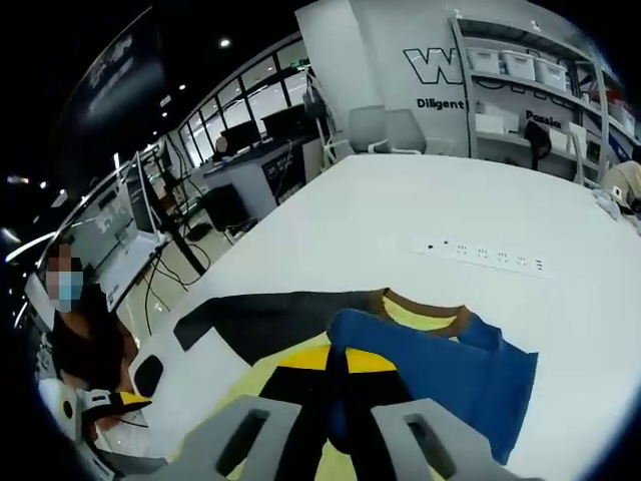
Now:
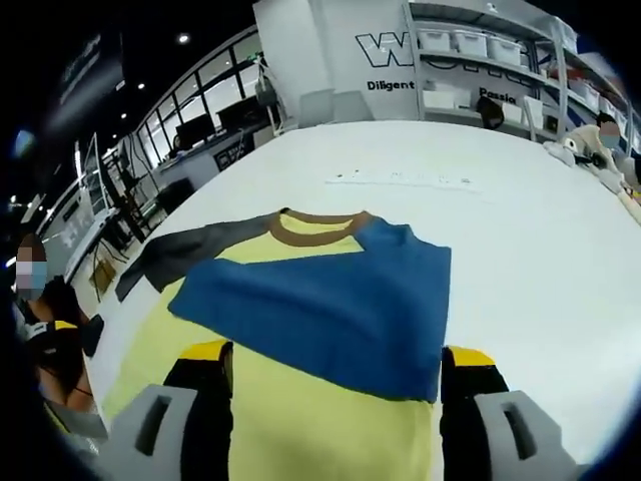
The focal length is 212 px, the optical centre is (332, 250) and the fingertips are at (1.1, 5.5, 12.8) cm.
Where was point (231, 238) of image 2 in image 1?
[330, 314]
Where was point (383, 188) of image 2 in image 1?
[469, 269]
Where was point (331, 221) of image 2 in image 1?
[433, 314]
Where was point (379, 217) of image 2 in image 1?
[475, 315]
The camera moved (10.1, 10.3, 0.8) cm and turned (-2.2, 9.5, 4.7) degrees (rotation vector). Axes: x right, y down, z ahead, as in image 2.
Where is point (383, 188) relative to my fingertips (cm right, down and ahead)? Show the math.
In image 1: (469, 269)
Lens distortion: too large to triangulate
Depth by eye: about 31.4 cm
Right of the camera: about 7.9 cm
Down from the camera: about -9.7 cm
Offset = (right, down, depth) - fingertips = (7.9, -9.7, 31.4) - (1.1, 5.5, 12.8) = (6.8, -15.2, 18.6) cm
Would closing now pinch that exact spot? no
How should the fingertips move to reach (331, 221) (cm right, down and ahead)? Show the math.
In image 1: (433, 314)
Lens distortion: too large to triangulate
Depth by eye: about 26.6 cm
Right of the camera = (x - centre x) * depth / focal length = (331 - 332) * 26.6 / 212 = -0.1 cm
Down from the camera = (y - centre y) * depth / focal length = (221 - 250) * 26.6 / 212 = -3.6 cm
Offset = (right, down, depth) - fingertips = (-0.1, -3.6, 26.6) - (1.1, 5.5, 12.8) = (-1.2, -9.1, 13.8) cm
Would closing now pinch that exact spot? no
